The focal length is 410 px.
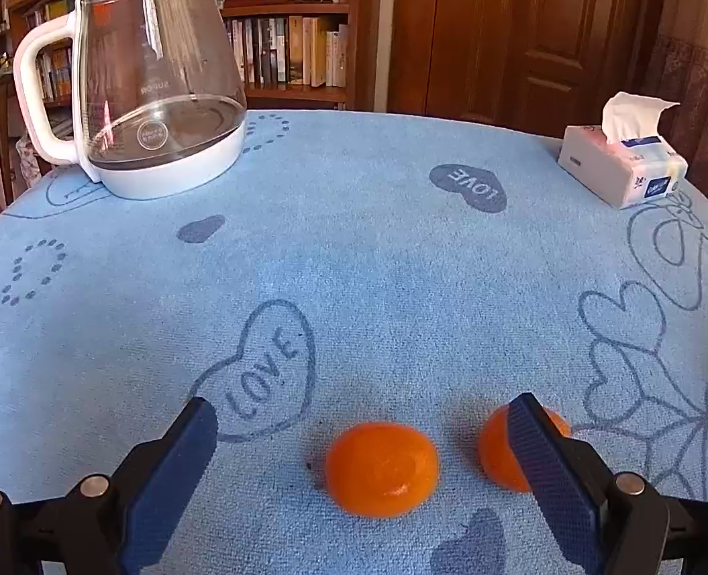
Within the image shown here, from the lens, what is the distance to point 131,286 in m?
0.223

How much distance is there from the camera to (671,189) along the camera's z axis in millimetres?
337

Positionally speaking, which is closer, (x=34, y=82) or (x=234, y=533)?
(x=234, y=533)

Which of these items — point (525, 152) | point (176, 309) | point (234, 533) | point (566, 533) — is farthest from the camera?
point (525, 152)

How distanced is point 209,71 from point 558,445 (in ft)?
1.083

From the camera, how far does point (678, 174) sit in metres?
0.324

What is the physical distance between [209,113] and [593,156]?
0.343 metres

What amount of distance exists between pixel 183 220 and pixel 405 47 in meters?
1.141

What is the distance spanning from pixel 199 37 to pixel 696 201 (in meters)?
0.535

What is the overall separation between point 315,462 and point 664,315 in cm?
24.0

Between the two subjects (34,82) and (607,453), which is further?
(34,82)

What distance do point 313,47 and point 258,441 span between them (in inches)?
44.61

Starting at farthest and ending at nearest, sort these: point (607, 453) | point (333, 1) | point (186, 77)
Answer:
point (333, 1) > point (186, 77) > point (607, 453)

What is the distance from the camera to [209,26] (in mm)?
267

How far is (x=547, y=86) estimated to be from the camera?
42.12 inches

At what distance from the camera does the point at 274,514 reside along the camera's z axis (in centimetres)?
14.2

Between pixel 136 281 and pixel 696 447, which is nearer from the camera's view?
pixel 696 447

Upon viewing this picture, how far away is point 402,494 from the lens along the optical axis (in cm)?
12.8

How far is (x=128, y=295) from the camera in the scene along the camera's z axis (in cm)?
21.8

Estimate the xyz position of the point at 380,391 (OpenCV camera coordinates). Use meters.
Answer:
(0.012, 0.048, 0.186)

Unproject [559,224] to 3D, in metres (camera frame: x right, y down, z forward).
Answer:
(0.159, -0.049, 0.291)

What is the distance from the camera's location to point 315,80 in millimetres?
1091

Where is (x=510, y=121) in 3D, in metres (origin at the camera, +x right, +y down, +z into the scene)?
(0.500, -0.535, 1.183)
